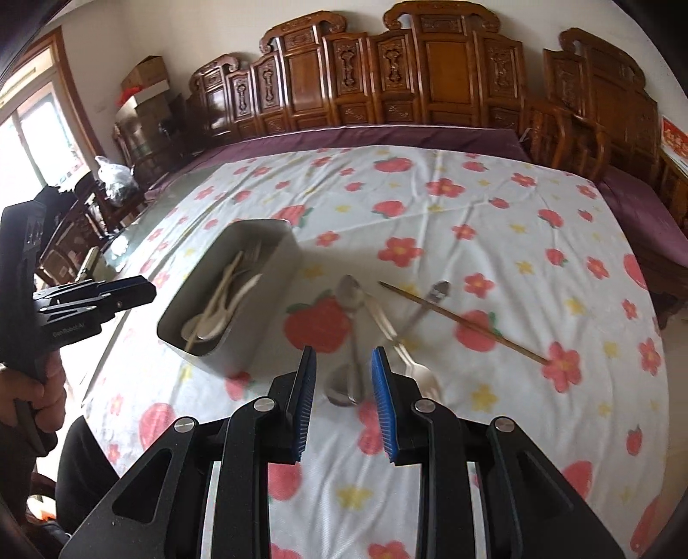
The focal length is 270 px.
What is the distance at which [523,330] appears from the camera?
0.232m

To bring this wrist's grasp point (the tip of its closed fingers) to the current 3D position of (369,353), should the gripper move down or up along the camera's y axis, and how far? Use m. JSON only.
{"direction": "down", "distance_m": 0.026}

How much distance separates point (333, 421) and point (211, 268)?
27.0cm

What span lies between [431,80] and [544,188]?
2.801 ft

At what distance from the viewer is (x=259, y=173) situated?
622 mm

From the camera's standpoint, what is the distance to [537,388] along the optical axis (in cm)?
19.0

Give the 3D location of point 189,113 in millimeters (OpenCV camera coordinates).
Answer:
(-1139, -1321, 1404)

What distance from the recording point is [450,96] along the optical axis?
33.50 inches

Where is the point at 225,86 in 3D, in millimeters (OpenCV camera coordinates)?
(-743, -1298, 1195)

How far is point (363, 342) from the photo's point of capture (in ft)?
0.876

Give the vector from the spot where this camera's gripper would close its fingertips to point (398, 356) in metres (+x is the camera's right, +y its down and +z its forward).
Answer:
(0.053, 0.028, 0.118)

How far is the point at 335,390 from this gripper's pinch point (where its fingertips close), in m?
0.125

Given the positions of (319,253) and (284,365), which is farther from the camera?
(319,253)

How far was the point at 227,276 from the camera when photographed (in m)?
0.349

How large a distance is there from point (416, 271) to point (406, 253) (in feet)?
0.114

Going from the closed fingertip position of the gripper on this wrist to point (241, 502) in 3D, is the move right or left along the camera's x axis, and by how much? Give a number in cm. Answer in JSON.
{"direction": "left", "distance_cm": 2.3}

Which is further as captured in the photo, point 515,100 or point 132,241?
point 515,100

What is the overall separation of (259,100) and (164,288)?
1.373 metres

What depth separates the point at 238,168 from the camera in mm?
697

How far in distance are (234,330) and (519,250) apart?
0.363 meters

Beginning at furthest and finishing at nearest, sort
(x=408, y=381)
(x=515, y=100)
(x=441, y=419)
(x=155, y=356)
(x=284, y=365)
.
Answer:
(x=515, y=100) > (x=155, y=356) > (x=284, y=365) > (x=408, y=381) > (x=441, y=419)

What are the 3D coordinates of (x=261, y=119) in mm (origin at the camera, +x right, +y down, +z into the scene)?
(-480, -1009, 1277)

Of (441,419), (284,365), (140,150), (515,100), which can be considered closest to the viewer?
(441,419)

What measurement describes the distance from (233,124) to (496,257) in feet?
5.669

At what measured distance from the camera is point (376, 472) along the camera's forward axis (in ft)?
0.601

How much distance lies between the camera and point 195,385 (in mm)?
267

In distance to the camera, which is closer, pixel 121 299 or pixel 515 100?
pixel 121 299
